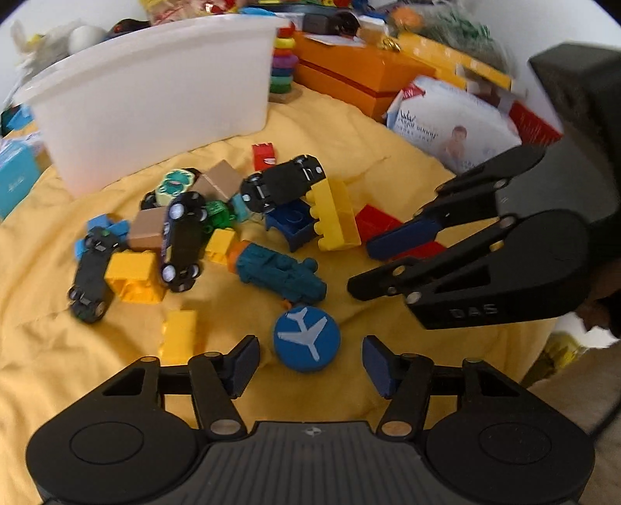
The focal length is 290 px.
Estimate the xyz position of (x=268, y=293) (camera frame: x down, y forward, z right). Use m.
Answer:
(0.011, 0.188, -0.028)

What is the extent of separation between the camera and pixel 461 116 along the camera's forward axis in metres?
0.27

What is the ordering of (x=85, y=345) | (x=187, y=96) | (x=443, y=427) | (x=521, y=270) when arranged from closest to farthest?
(x=443, y=427)
(x=521, y=270)
(x=85, y=345)
(x=187, y=96)

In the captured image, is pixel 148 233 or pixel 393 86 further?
pixel 393 86

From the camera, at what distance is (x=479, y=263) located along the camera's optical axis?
10.7 cm

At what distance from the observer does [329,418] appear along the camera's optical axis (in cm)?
14.4

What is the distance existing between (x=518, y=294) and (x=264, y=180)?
0.18 meters

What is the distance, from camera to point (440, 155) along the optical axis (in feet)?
1.02

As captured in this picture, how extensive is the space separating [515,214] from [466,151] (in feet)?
0.77

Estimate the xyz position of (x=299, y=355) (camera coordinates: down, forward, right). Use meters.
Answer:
(0.044, 0.160, -0.006)

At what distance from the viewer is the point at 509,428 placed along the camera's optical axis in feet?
0.16

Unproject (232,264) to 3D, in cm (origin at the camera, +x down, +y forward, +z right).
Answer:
(-0.8, 19.0, -5.2)

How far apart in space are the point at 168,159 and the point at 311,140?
15.7 centimetres

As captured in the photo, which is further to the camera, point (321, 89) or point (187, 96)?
point (321, 89)

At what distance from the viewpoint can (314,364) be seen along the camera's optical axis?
15.8cm

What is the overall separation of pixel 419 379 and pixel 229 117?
0.31m

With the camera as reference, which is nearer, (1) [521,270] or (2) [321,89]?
(1) [521,270]

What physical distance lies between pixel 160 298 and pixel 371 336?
0.450ft

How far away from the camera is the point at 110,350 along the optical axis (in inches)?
5.67

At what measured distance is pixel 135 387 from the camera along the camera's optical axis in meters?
0.07

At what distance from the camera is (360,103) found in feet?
1.17

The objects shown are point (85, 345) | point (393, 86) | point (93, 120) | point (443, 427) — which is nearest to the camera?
point (443, 427)

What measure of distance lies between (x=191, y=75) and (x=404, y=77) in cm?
29.0
